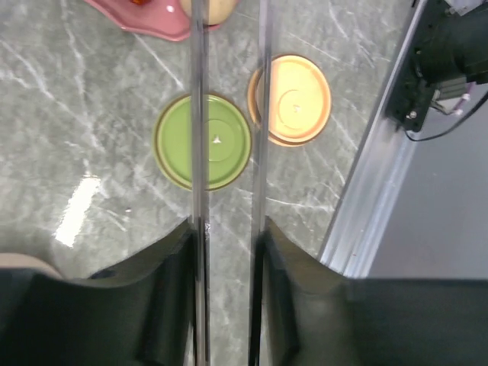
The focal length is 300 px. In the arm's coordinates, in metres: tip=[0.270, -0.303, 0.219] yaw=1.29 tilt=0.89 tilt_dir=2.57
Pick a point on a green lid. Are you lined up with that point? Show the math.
Green lid: at (229, 133)
Spot straight below the gripper: (179, 193)
Error right in the image ≈ 0.056 m
Error up in the image ≈ 0.070 m
Image right, in the arm's axes = (cos(yaw), sin(yaw)) = (cos(1.29), sin(1.29)) = (0.277, 0.961)
Image up, in the arm's axes = (-sin(yaw), cos(yaw)) = (-0.961, 0.277)
Move = error right × image right + error up × image up = 0.056 × (0.277, 0.961) + 0.070 × (-0.961, 0.277) = (-0.052, 0.073) m
New position = tip + move = (0.270, -0.303) + (-0.052, 0.073) = (0.218, -0.230) m
Length of the move = √((-0.052)² + 0.073²) = 0.090 m
Lined up (within 0.02 m)? 0.090 ≥ 0.02, so no
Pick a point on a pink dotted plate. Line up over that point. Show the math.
Pink dotted plate: at (162, 18)
Spot straight below the gripper: (179, 193)
Error right in the image ≈ -0.021 m
Error up in the image ≈ 0.186 m
Image right, in the arm's axes = (cos(yaw), sin(yaw)) = (cos(1.29), sin(1.29)) = (0.277, 0.961)
Image up, in the arm's axes = (-sin(yaw), cos(yaw)) = (-0.961, 0.277)
Move = error right × image right + error up × image up = -0.021 × (0.277, 0.961) + 0.186 × (-0.961, 0.277) = (-0.185, 0.031) m
New position = tip + move = (0.270, -0.303) + (-0.185, 0.031) = (0.085, -0.272) m
Length of the move = √((-0.185)² + 0.031²) = 0.188 m
Lined up already (within 0.02 m)? 0.188 ≥ 0.02, so no
